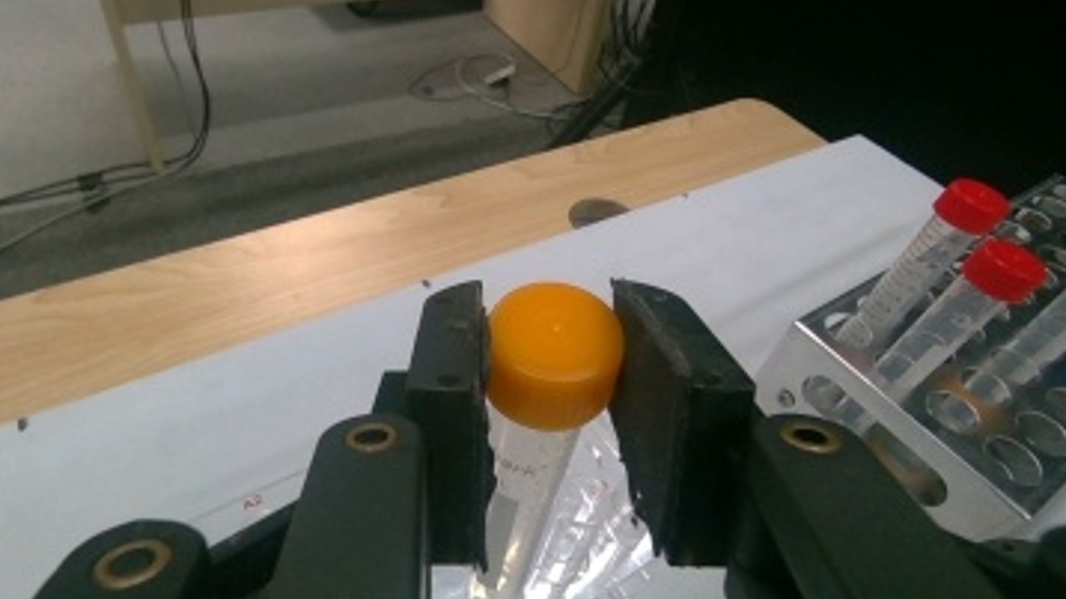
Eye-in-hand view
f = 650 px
With the red cap at [972, 204] as the destination, does the orange-capped tube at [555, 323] travel closer to the camera or farther from the camera?
A) farther
B) closer
A) farther
Would a person carrying the orange-capped tube over to the red cap at [972, 204] have to move it toward the right or the left side of the photo?
A) right
B) left
A) right
Tell me whether the red cap at [972, 204] needs to go down or up in the image to reach the orange-capped tube.
A) down
B) up
A) down
Would a finger opening of 0.9 cm be too small for the red cap at [972, 204]?
A) No
B) Yes
B) Yes
